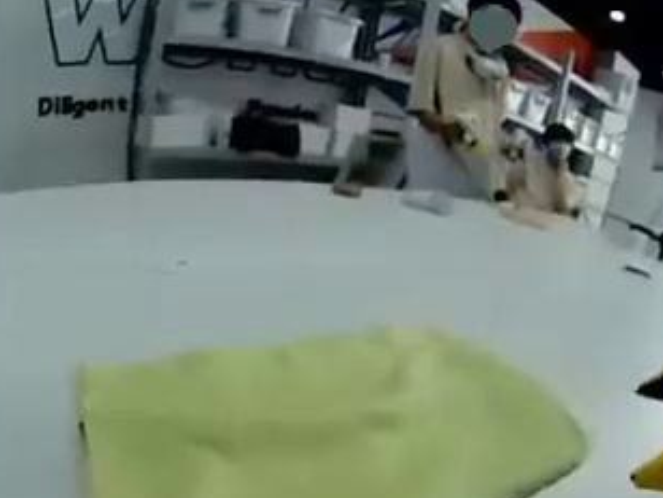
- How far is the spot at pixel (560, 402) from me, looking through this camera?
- approximately 37.9 centimeters
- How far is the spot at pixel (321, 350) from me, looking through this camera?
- approximately 39.7 centimeters
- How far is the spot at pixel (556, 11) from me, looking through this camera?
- approximately 386.8 centimeters
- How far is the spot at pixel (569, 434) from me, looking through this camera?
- approximately 32.8 centimeters
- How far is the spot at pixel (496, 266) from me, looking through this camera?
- approximately 80.6 centimeters
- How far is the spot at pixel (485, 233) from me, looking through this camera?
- approximately 107.0 centimeters
